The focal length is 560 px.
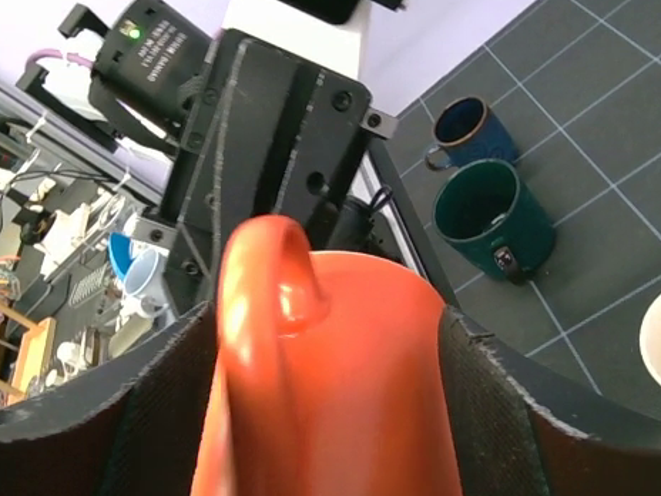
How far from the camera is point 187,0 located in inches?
26.85

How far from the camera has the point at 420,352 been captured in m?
0.136

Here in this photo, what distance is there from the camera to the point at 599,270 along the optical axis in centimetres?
47.8

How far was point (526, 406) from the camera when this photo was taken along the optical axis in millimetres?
82

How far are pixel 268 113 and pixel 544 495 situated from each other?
0.165 m

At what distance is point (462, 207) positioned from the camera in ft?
1.792

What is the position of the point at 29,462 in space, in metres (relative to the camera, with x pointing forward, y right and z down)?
(0.054, -0.030, 0.021)

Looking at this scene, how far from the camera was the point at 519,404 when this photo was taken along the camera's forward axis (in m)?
0.084

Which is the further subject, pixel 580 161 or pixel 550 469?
pixel 580 161

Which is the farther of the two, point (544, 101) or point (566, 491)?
point (544, 101)

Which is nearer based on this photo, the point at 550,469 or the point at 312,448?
the point at 550,469

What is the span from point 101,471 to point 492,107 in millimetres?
675

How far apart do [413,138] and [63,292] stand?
3.559 metres

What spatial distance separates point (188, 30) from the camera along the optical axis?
283mm

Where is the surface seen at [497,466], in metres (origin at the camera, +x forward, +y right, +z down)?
(0.088, 0.027, 0.035)

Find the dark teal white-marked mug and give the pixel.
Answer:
(496, 217)

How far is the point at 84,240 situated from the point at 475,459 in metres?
1.430

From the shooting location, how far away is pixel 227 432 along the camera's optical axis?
116mm
